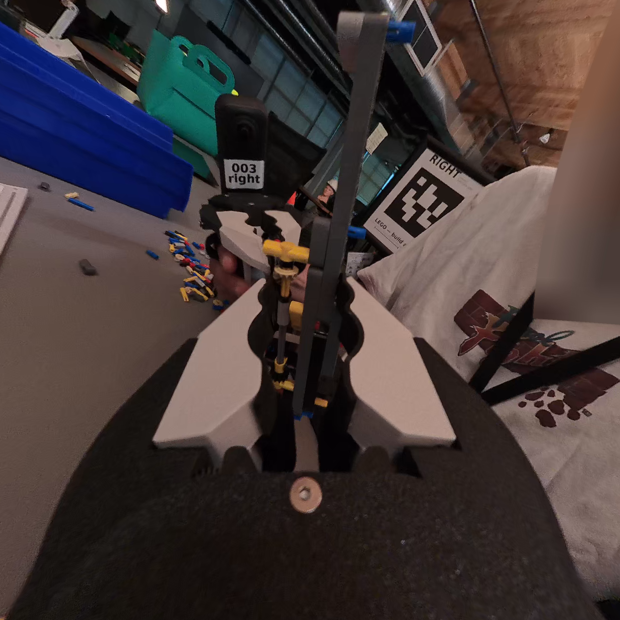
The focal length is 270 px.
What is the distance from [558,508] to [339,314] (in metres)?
0.283

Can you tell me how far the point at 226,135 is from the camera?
23.8cm

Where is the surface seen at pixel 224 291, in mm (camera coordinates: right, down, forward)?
(-84, -18, 256)

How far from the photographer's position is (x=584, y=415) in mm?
239

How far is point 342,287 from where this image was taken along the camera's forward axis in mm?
126

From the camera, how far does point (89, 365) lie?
189mm

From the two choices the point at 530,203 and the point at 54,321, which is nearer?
the point at 54,321

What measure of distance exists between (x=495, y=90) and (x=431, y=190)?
4762 millimetres

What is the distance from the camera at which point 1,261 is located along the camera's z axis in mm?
209

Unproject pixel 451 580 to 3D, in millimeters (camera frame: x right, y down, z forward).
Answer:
(21, 41, 40)

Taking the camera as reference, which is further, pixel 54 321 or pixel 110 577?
pixel 54 321

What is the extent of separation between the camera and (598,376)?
9.47 inches

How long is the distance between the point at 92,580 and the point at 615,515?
13.64 inches

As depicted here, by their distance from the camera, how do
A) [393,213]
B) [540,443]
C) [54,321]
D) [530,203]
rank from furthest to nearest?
[393,213], [530,203], [540,443], [54,321]

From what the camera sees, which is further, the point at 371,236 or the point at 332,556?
the point at 371,236

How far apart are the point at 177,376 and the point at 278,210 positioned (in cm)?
21.0

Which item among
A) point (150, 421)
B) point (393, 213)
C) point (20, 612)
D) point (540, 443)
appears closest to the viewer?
point (20, 612)

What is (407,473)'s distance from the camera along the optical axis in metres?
0.063

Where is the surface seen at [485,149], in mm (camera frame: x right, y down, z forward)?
(2951, -2718, 4501)

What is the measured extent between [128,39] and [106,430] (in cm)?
678.6

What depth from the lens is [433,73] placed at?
339.2 cm

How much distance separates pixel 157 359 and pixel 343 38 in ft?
0.778

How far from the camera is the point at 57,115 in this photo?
300 millimetres
